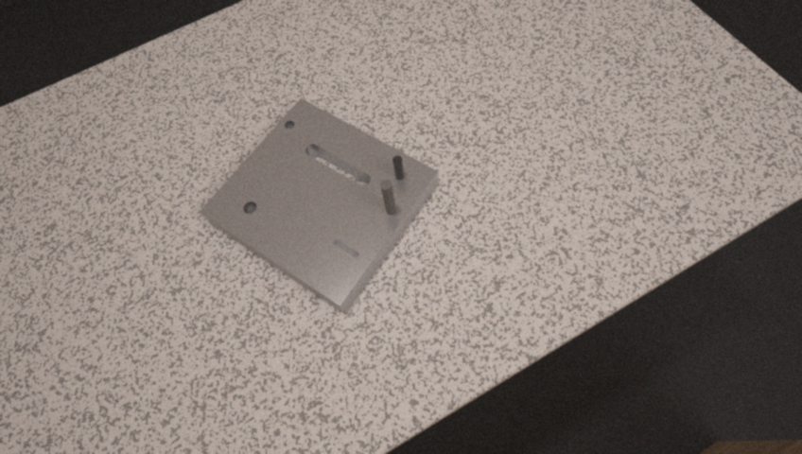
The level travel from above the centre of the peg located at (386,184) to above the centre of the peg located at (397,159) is 3.6 centimetres.
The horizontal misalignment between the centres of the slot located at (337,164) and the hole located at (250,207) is 9.1 centimetres.
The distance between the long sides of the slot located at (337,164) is 1.3 centimetres.
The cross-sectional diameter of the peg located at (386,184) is 1.0 centimetres.
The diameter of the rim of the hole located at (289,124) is 1.0 centimetres.
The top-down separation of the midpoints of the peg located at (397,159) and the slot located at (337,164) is 6.2 centimetres.
